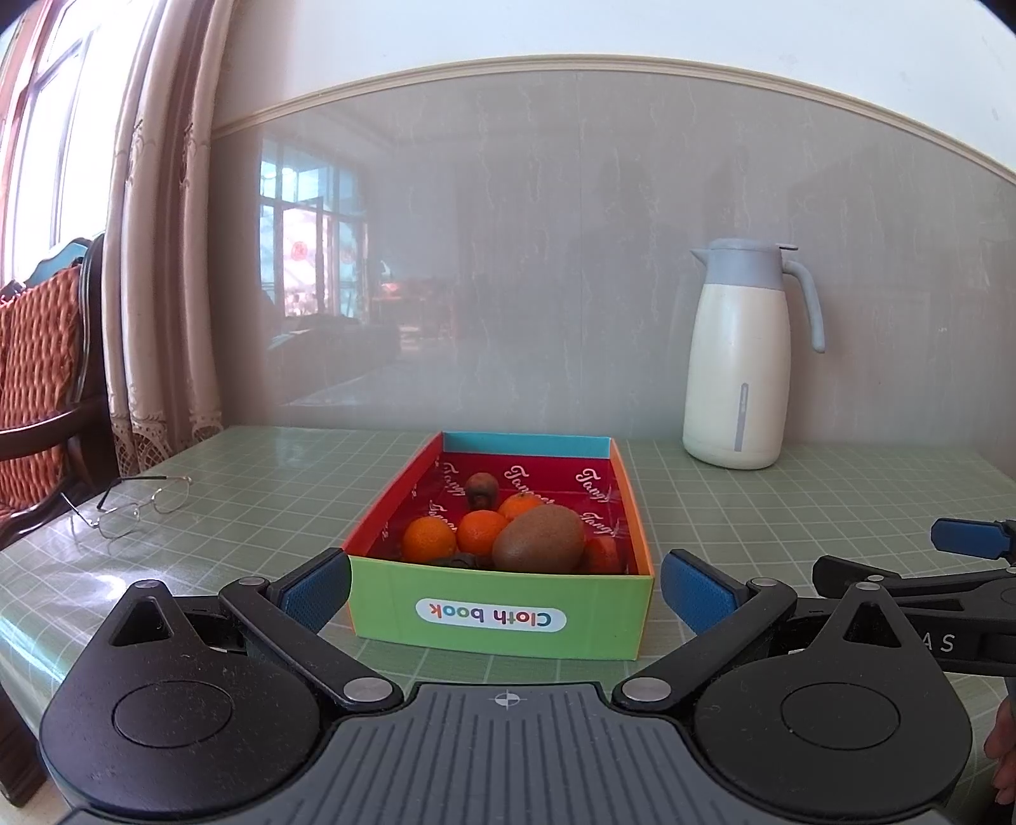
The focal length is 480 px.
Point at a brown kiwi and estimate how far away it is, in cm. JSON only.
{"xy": [538, 539], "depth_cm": 28.0}
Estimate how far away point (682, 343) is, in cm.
60.1
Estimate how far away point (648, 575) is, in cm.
21.5
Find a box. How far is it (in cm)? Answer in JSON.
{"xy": [501, 609], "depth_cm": 22.7}
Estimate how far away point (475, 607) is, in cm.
22.9
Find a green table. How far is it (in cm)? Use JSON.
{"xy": [729, 501], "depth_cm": 42.8}
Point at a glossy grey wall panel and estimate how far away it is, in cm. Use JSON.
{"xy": [540, 253], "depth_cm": 59.9}
